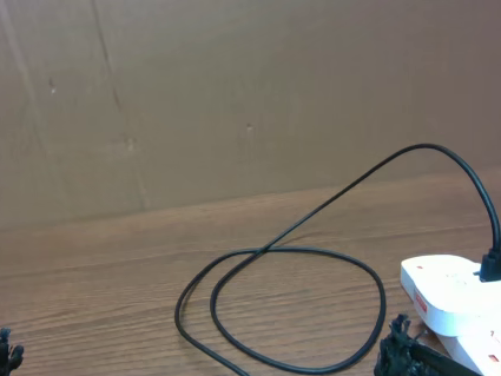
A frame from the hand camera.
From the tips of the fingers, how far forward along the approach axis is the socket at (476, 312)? Ignoring sideways offset, the socket at (476, 312) is ahead of the fingertips along the approach axis by 140 mm.
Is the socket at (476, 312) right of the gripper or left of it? In the photo, the socket at (476, 312) is found to the right of the gripper.
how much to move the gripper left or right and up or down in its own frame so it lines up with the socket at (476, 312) The in-plane displacement from the gripper axis to the socket at (476, 312) amounts to 195 mm to the right and 103 mm down.
